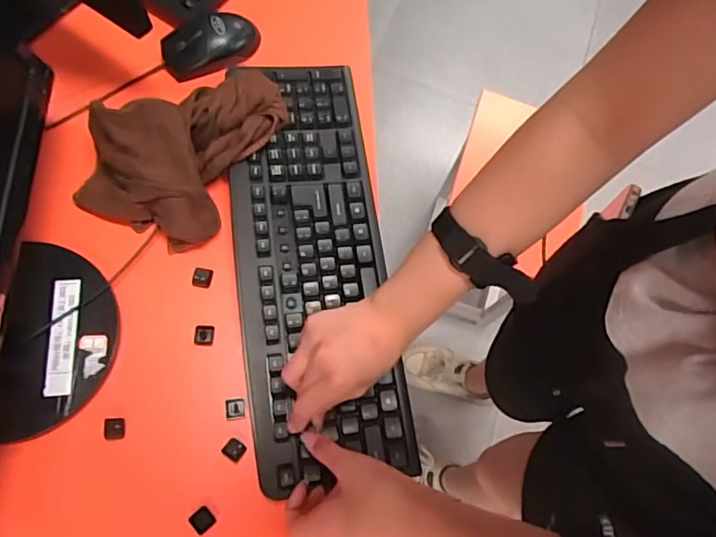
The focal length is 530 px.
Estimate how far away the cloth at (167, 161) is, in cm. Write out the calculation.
Endpoints: (88, 117), (288, 117)
Real size ≈ 19.1 cm
Apparent size = 288 - 88 = 200 px
Depth = focal length * real size / apparent size = 530 * 19.1 / 200 = 50.6 cm
